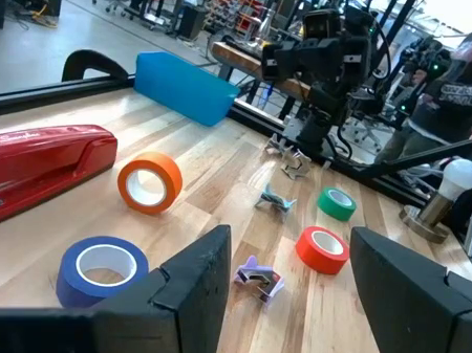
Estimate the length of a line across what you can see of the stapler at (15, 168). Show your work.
True size ≈ 6.9 cm
Edges: (0, 133), (32, 207)
Size in pixels = √((32 − 0)² + (207 − 133)²) = 81 px
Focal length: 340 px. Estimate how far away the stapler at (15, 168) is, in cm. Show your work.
Distance = focal length × true size ÷ size in pixels = 340 × 6.9 ÷ 81 = 29.0 cm
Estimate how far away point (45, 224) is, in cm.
29.5
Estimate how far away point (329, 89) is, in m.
0.672
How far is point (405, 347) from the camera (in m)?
0.074
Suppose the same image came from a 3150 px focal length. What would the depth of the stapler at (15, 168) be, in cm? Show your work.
Distance = focal length × true size ÷ size in pixels = 3150 × 6.9 ÷ 81 = 268.3 cm
